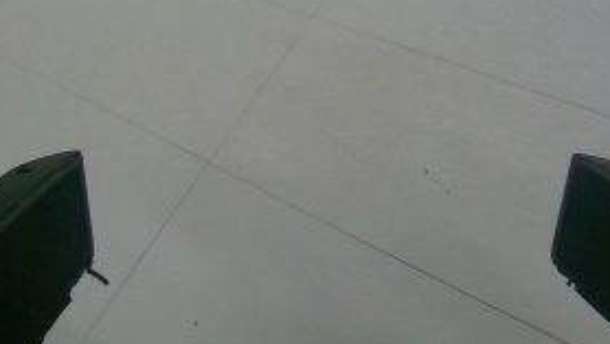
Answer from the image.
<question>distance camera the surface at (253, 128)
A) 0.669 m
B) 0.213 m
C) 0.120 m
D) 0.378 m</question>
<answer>B</answer>
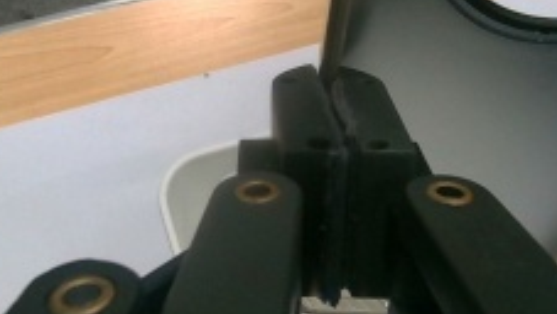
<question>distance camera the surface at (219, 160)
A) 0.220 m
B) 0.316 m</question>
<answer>A</answer>
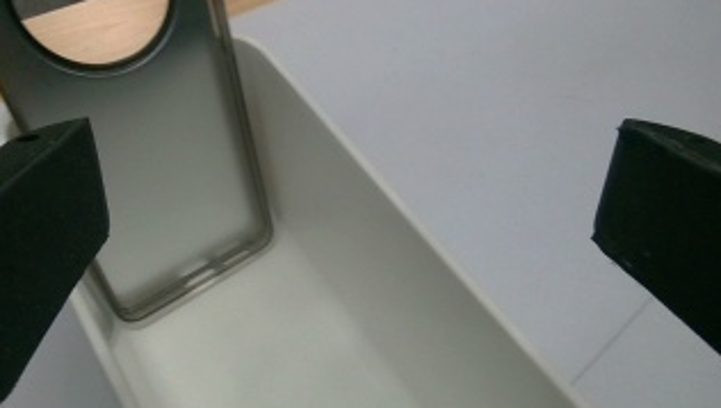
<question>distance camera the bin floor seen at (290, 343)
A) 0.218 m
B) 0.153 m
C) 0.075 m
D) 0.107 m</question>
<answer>A</answer>
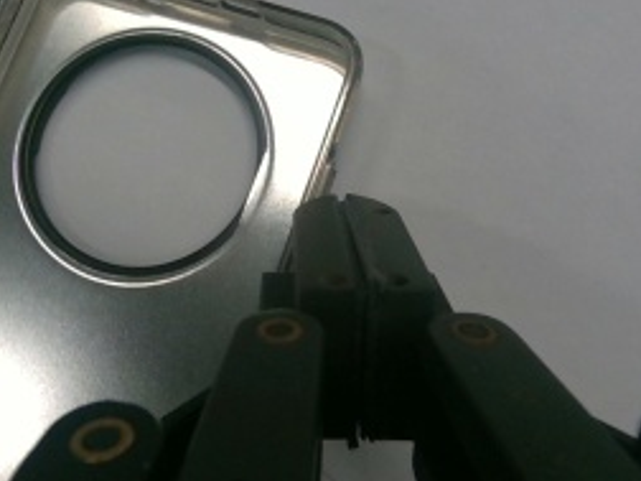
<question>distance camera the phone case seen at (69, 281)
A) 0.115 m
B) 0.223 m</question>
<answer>A</answer>
